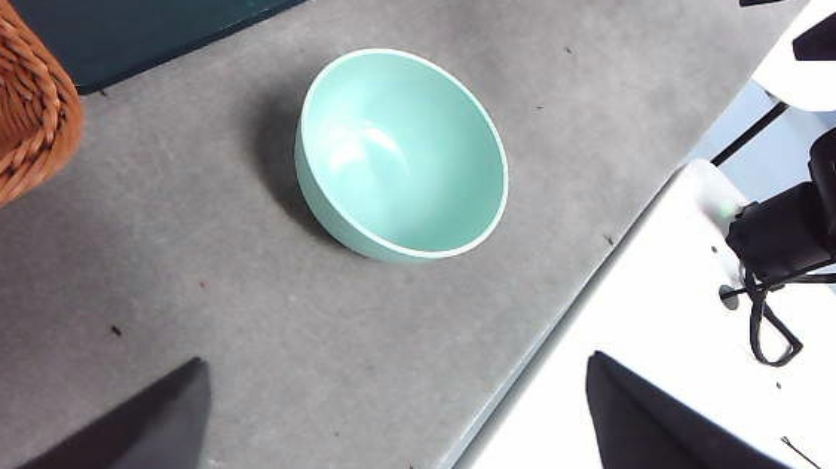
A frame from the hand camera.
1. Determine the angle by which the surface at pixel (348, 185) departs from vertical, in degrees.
87°.
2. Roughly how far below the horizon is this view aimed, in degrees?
54°.
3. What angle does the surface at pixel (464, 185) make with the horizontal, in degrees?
64°.
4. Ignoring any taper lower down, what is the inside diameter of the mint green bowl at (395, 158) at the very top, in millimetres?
113 millimeters.
